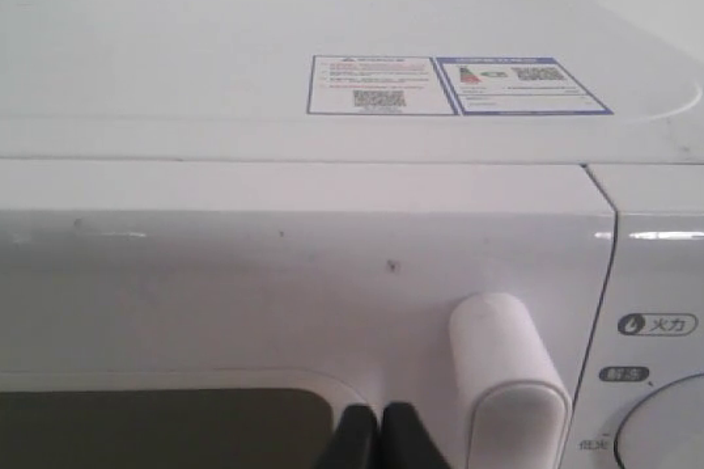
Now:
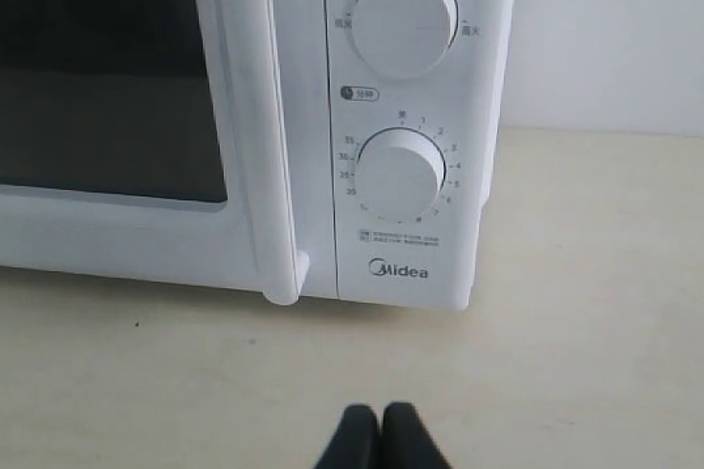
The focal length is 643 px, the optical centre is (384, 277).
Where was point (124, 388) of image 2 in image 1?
out of view
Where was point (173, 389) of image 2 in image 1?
out of view
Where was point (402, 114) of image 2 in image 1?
out of view
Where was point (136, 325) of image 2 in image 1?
out of view
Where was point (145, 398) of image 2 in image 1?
out of view
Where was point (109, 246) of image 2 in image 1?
out of view
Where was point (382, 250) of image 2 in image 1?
out of view
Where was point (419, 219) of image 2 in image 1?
out of view
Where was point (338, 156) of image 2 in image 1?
out of view
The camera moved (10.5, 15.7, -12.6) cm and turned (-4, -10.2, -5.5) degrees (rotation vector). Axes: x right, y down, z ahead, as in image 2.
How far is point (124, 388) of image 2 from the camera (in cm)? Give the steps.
Match in image 1: out of view, so can't triangulate
Depth ≈ 36.5 cm
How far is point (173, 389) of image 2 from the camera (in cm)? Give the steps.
Match in image 1: out of view, so can't triangulate
Depth ≈ 36.5 cm
